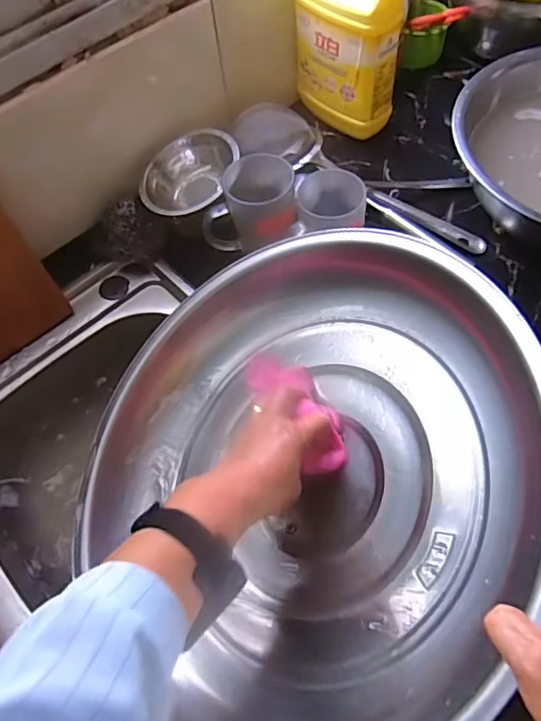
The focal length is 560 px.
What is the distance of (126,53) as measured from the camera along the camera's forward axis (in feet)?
2.048

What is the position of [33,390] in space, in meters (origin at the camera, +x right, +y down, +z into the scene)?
(-0.284, 0.033, 0.690)

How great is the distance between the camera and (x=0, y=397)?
66.5cm

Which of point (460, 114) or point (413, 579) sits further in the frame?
point (460, 114)

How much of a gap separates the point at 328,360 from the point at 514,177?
36.8 centimetres

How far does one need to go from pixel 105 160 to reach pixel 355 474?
1.623ft

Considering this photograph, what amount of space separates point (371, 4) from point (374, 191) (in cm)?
21.8

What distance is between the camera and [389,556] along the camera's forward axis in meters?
0.453

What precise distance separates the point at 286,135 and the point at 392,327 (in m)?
0.352

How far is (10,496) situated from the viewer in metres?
0.634

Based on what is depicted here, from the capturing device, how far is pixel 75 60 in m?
0.597

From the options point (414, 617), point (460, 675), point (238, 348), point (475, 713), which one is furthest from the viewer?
point (238, 348)

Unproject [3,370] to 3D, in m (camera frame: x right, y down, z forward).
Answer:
(-0.312, 0.009, 0.670)

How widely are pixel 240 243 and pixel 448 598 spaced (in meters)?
0.457

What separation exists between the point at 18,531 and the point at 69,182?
412mm

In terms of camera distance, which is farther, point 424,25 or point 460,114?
point 424,25

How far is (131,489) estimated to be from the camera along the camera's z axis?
589 mm

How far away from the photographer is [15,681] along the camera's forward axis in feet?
0.922

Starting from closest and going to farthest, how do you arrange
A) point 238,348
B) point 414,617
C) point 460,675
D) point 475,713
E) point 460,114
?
point 475,713, point 460,675, point 414,617, point 238,348, point 460,114

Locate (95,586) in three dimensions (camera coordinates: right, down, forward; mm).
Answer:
(-99, 127, 333)

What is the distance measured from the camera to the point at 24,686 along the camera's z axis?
280 millimetres

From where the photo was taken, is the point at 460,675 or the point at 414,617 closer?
the point at 460,675

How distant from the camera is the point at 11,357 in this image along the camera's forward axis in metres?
0.677
